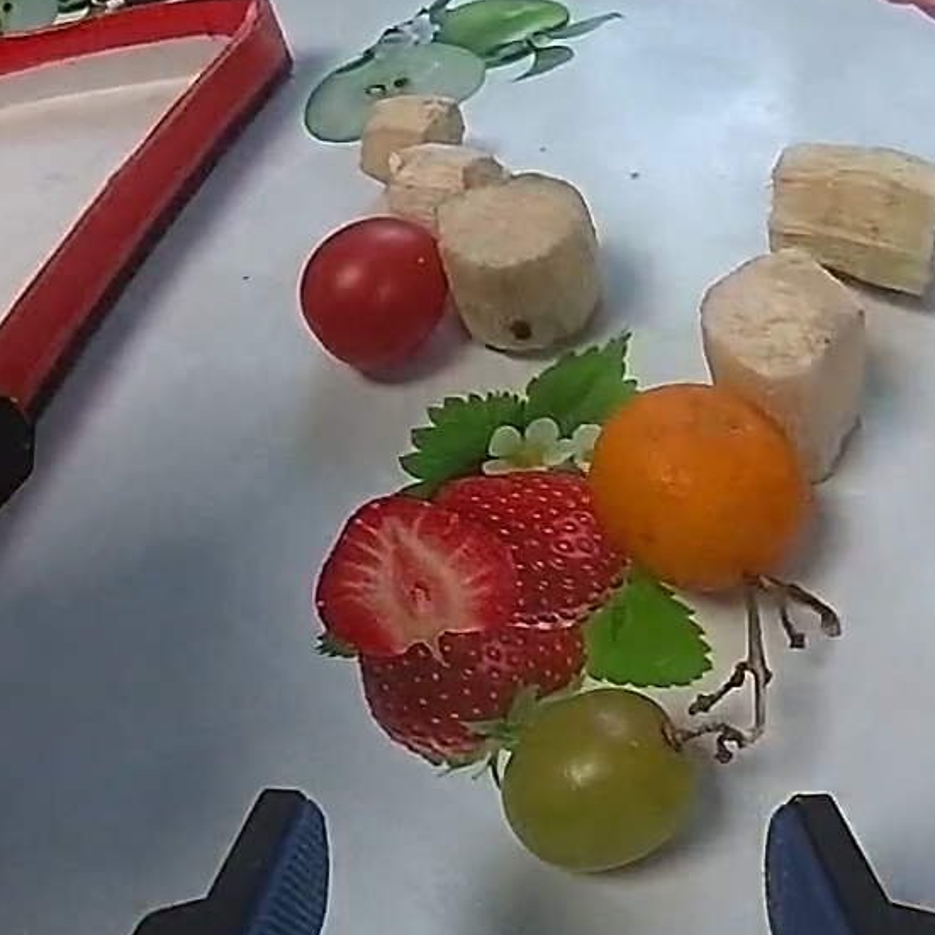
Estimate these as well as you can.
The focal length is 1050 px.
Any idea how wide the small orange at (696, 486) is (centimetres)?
3.6 centimeters
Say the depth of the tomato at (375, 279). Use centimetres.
21.0 centimeters
